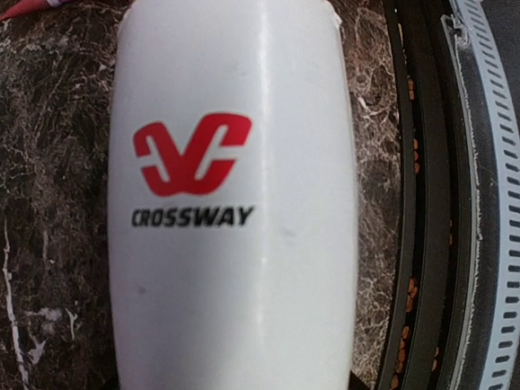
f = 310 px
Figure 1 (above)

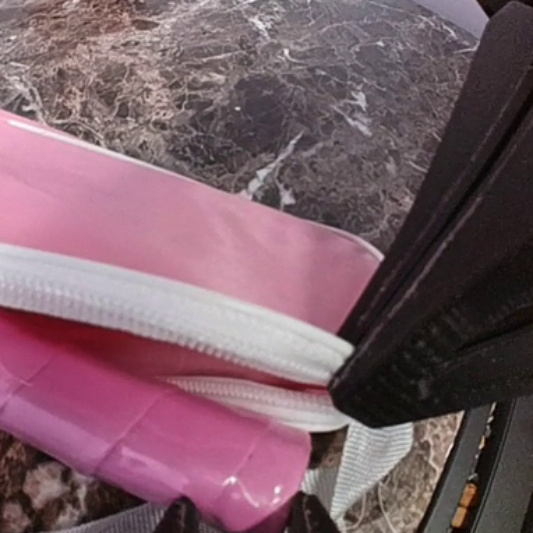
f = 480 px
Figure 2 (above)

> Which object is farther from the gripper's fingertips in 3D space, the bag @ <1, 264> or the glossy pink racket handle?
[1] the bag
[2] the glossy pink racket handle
[1] the bag
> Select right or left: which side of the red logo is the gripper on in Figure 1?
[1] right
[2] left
[1] right
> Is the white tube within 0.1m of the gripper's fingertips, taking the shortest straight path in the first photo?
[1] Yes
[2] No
[1] Yes
